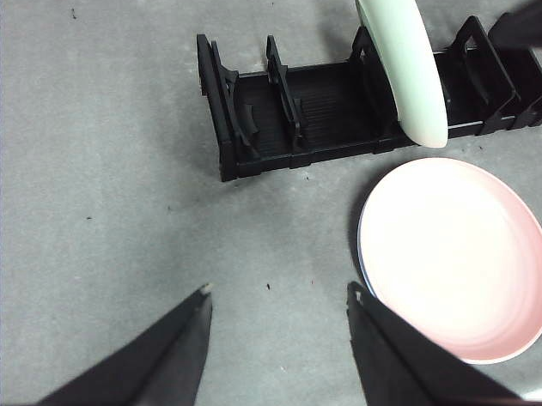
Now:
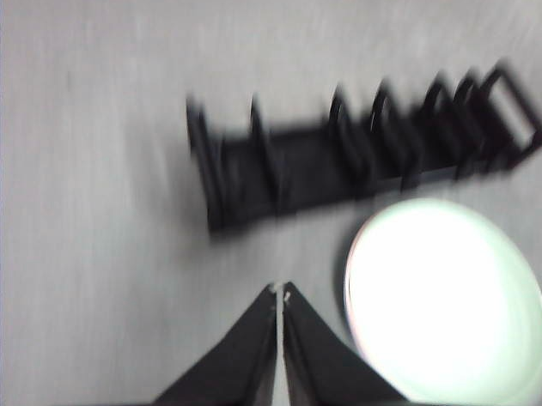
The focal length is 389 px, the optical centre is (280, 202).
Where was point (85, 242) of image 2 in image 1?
[95, 186]
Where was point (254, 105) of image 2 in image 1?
[271, 45]
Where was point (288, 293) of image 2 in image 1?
on the gripper
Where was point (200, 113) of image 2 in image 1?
[214, 52]
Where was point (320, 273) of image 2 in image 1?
[334, 226]
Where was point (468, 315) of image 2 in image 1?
[483, 273]
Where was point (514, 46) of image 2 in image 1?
out of view
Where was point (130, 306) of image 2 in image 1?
[141, 252]
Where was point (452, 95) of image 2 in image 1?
[482, 43]
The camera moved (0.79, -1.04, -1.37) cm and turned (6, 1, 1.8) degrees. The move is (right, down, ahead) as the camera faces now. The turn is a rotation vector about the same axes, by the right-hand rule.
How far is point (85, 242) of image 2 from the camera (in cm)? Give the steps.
Match in image 1: (95, 186)
Lens distortion: small
With the camera's turn undone = (95, 186) rotated by (-6, -1, -1.8) degrees = (86, 233)
Disparity in y = 233 - 242 = -9 px, too small to triangulate
Depth ≈ 39.5 cm
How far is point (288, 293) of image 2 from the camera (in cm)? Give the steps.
Match in image 1: it moves with the camera, so can't triangulate
Depth ≈ 11.2 cm
